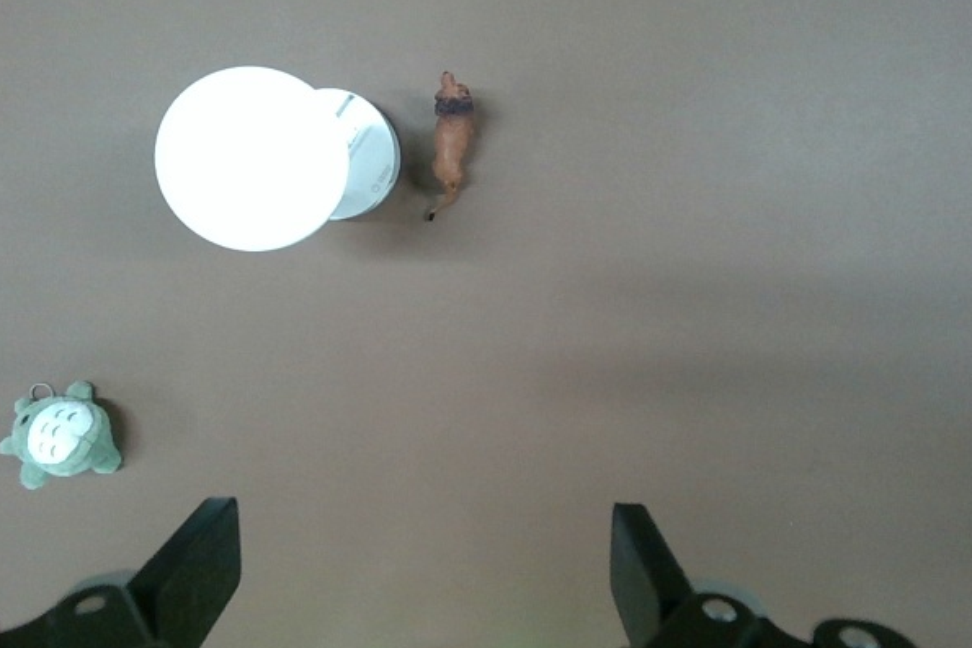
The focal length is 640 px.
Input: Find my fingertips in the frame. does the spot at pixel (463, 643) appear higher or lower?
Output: Lower
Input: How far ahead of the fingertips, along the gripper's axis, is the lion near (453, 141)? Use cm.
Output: 39.4 centimetres
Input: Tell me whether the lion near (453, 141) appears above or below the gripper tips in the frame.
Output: Above
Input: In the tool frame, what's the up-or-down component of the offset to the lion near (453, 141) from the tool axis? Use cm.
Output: Up 16.5 centimetres
